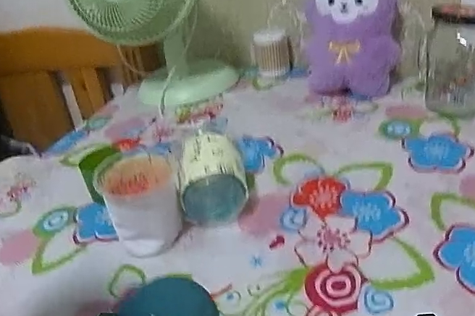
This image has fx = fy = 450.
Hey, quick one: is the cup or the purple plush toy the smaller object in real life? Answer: the cup
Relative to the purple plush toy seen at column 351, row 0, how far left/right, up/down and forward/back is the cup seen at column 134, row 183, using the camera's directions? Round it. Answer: left by 0.24 m; down by 0.27 m; back by 0.18 m
